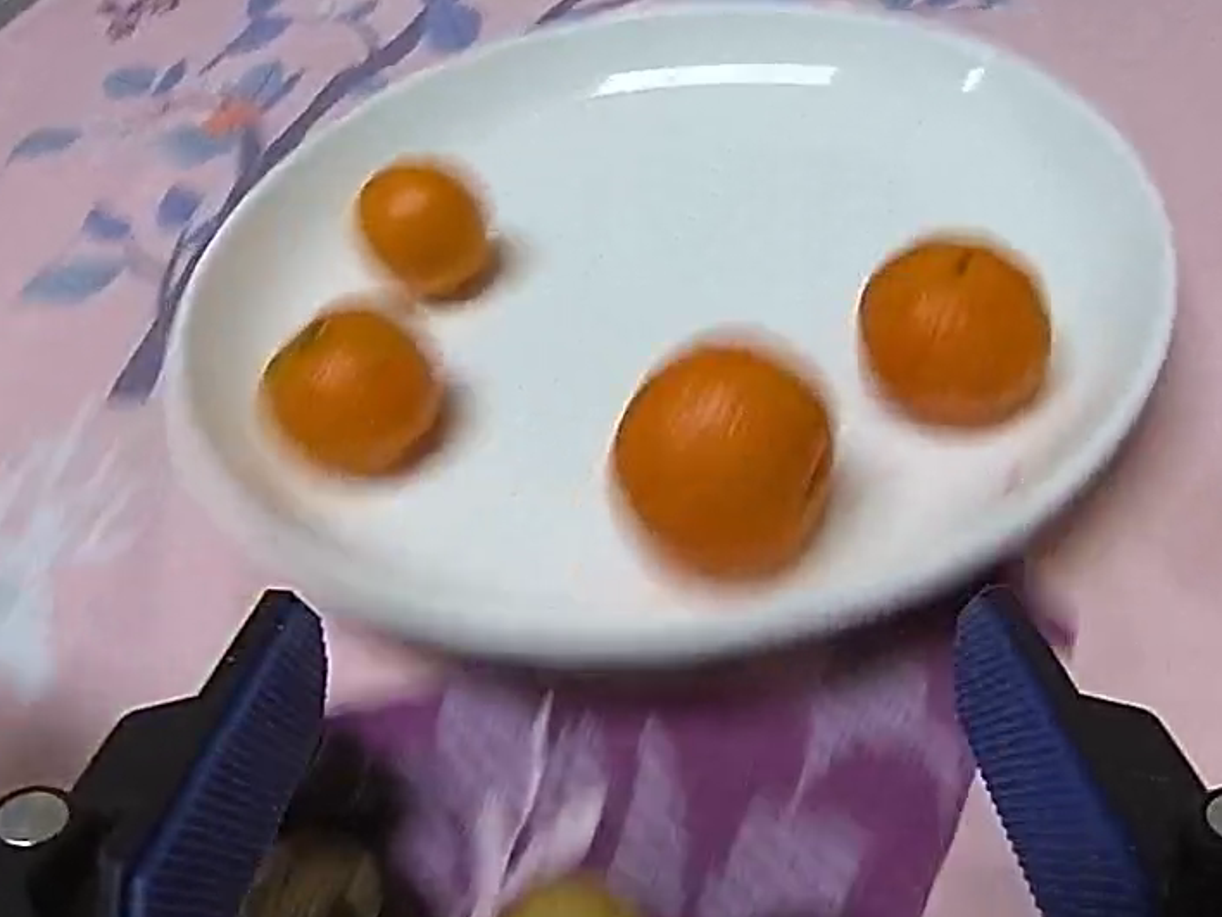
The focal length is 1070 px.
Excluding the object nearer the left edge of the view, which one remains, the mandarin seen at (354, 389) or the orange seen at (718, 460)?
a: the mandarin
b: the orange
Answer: b
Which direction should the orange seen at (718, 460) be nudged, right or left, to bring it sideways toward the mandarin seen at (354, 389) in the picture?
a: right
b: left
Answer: b
